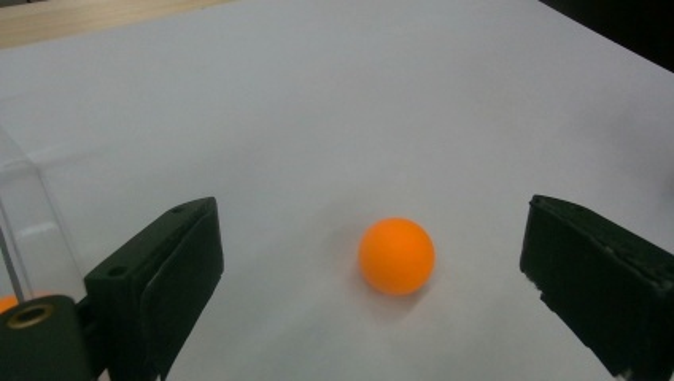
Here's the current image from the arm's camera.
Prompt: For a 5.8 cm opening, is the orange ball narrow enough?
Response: Yes.

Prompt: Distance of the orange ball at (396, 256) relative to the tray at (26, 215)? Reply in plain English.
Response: The tray and the orange ball are 19.8 cm apart.

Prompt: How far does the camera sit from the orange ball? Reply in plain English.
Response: Along the camera's viewing axis, the orange ball is 16.7 cm out.

